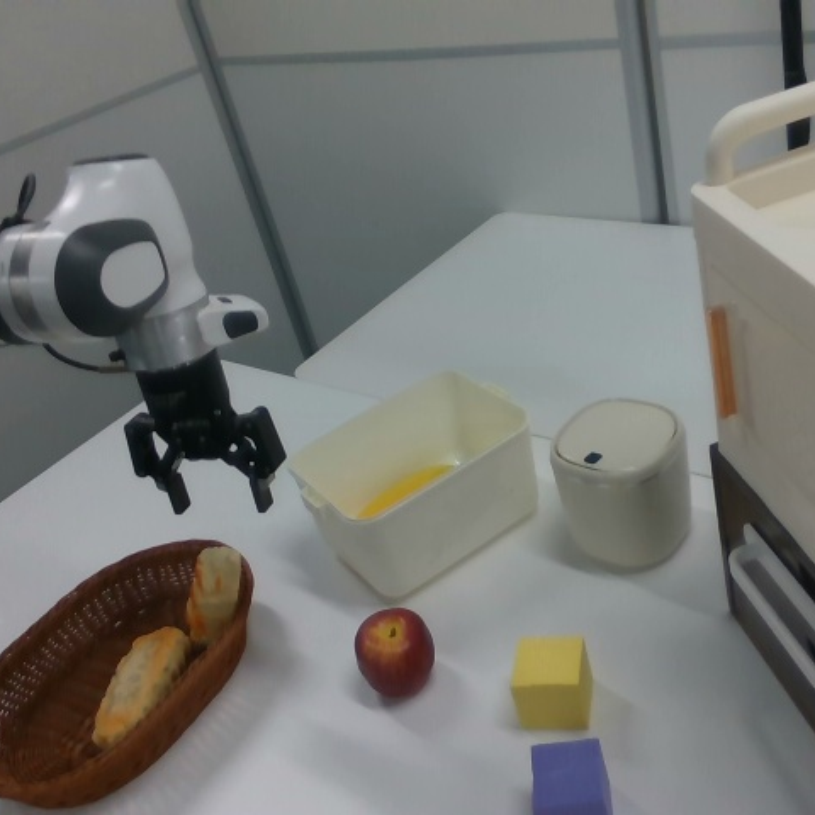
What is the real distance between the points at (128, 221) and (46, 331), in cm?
11.0
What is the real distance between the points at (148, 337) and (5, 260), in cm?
13.6
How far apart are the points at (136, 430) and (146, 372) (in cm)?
7.2
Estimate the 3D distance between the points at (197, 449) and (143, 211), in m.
0.238
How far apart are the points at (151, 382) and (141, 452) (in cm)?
10.3
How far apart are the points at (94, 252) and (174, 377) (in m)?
0.160
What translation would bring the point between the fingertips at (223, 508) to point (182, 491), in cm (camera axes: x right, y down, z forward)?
-4.3, -1.6, 0.9
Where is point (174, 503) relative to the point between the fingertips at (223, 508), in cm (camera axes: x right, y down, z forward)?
-4.8, -0.5, -0.1
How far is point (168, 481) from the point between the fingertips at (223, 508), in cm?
5.9
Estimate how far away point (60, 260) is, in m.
0.782
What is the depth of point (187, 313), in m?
0.904
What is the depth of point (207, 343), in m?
0.924
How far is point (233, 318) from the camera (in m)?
0.935
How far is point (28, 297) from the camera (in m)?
0.794
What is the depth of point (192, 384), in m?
0.929
